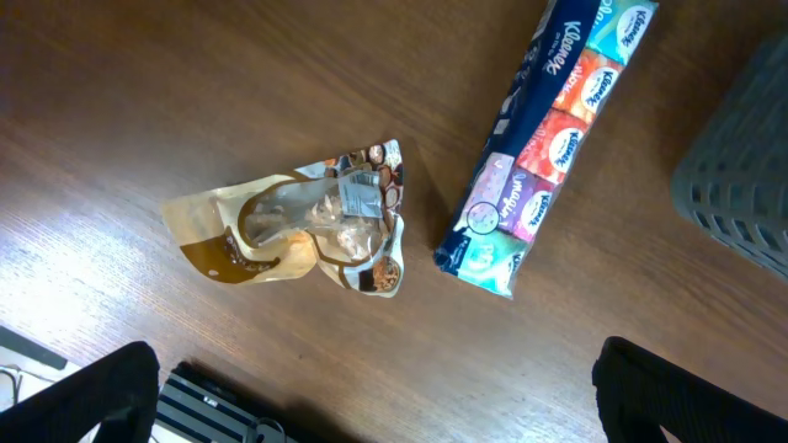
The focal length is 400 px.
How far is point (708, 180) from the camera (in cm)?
32.2
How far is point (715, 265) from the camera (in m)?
0.395
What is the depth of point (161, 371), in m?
0.416
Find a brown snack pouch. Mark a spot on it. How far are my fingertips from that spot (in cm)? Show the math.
Where the fingertips would meet: at (391, 364), depth ≈ 9.5 cm
Brown snack pouch: at (310, 215), depth ≈ 35.7 cm
Ahead = object depth − fingertip depth = 35.7 − 9.5 = 26.2 cm
Right of the fingertips ≈ -7.5 cm
Down from the fingertips ≈ -4.0 cm
Distance = √(ahead² + right² + down²) = √(26.2² + (-7.5)² + (-4.0)²) = 27.5 cm
